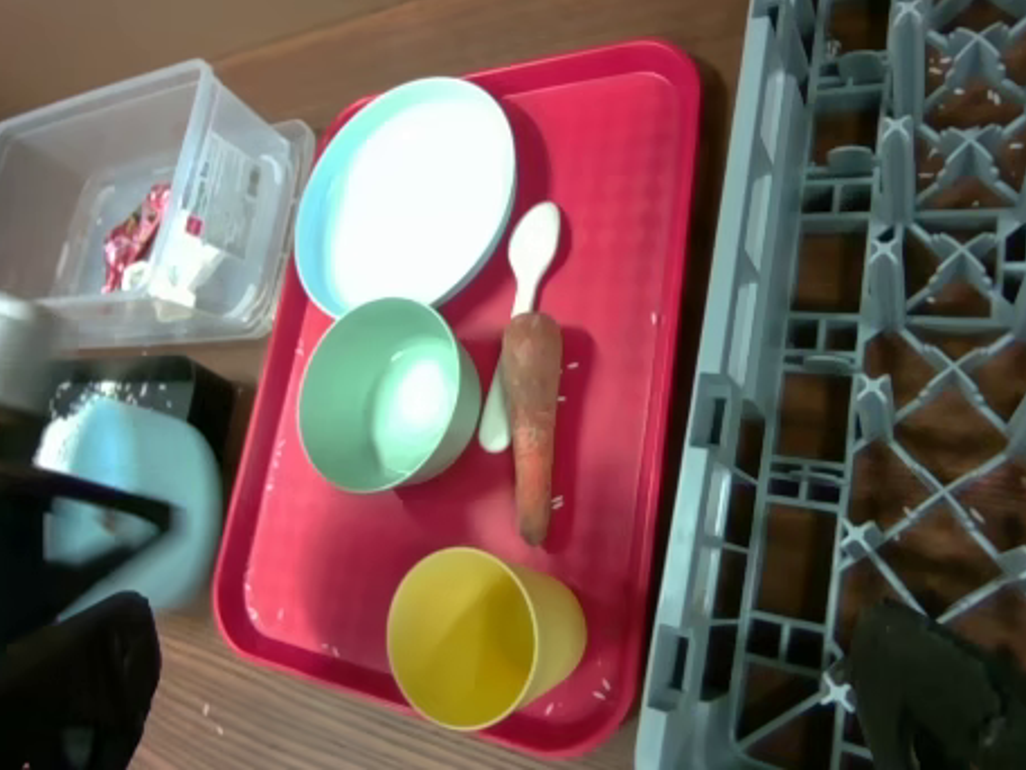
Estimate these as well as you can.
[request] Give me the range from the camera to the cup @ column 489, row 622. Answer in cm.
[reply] 37.5 centimetres
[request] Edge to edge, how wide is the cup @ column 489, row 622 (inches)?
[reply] 3.4 inches
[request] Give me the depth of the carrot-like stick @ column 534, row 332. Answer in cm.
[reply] 40.3 centimetres
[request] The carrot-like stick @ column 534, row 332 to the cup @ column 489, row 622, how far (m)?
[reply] 0.155 metres
